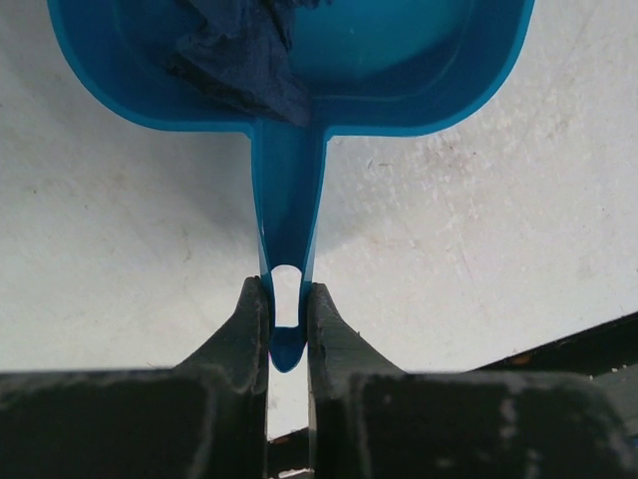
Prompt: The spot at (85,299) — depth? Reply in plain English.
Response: From the lens, the spot at (85,299) is about 16.6 centimetres away.

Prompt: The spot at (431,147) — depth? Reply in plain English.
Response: From the lens, the spot at (431,147) is about 14.6 centimetres away.

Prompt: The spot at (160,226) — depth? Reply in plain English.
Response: From the lens, the spot at (160,226) is about 15.3 centimetres away.

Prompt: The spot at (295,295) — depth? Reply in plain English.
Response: From the lens, the spot at (295,295) is about 12.5 centimetres away.

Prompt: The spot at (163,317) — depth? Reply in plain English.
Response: From the lens, the spot at (163,317) is about 17.4 centimetres away.

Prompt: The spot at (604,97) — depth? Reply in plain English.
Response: From the lens, the spot at (604,97) is about 14.2 centimetres away.

